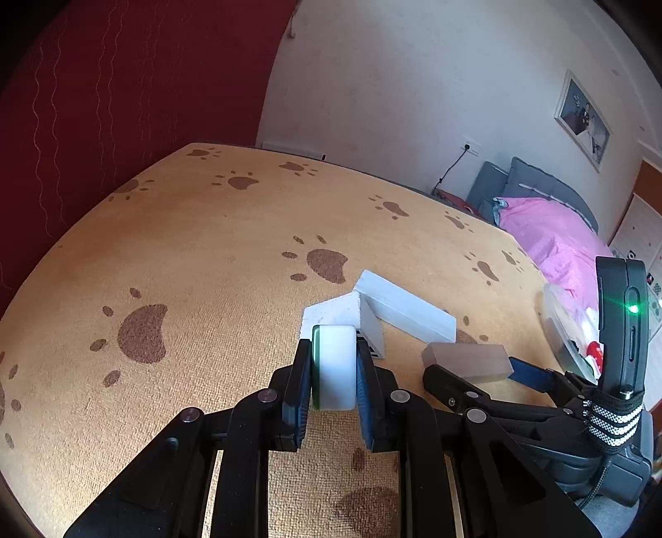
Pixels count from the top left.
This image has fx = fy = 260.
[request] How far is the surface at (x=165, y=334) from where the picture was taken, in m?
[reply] Close to 0.127 metres.
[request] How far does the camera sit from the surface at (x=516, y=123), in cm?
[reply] Close to 122.4 centimetres.
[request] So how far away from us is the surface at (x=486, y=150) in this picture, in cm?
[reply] Somewhere near 139.2 centimetres.
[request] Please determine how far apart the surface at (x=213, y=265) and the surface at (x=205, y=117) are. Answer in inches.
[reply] My estimate is 20.3 inches.
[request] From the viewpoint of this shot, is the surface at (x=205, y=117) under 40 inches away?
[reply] yes
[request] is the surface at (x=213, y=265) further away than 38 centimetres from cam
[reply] no
